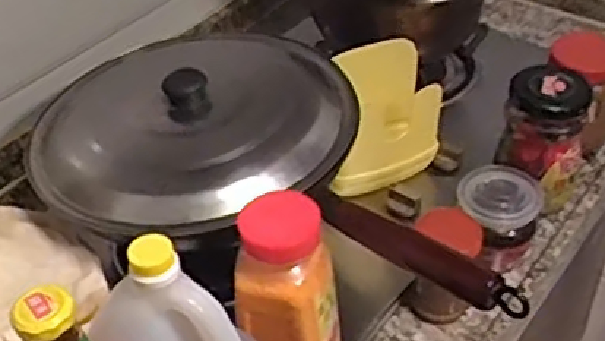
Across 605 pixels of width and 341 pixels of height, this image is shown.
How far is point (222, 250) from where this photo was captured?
745 millimetres

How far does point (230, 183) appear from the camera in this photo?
2.514 ft

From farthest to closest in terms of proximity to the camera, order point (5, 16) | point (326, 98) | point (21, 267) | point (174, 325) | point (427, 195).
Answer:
point (5, 16) > point (427, 195) > point (326, 98) > point (21, 267) > point (174, 325)

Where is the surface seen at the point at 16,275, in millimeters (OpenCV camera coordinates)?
(-267, 98, 758)

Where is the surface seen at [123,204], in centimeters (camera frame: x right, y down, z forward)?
(-17.2, 3.2, 78.2)

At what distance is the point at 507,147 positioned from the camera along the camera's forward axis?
928mm

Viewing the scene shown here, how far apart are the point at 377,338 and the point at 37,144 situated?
39.7cm

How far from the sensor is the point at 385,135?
96.2 cm

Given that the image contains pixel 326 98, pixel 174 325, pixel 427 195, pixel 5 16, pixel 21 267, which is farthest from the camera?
pixel 5 16

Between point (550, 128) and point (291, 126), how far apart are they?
11.49 inches

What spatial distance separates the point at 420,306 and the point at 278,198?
10.25 inches

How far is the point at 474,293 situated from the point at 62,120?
17.48 inches

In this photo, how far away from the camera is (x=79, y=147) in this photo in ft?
2.652

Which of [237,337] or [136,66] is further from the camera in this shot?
[136,66]

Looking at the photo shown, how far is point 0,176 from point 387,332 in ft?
1.692

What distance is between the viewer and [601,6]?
1388 millimetres

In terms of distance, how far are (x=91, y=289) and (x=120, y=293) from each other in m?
0.171

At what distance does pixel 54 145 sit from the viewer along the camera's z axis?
819 millimetres

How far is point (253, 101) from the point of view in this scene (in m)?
0.804

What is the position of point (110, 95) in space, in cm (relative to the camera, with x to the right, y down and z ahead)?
(-18.8, -7.3, 80.1)

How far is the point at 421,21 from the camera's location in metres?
1.067

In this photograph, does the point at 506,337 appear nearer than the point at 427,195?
Yes

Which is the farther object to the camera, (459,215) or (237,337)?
(459,215)
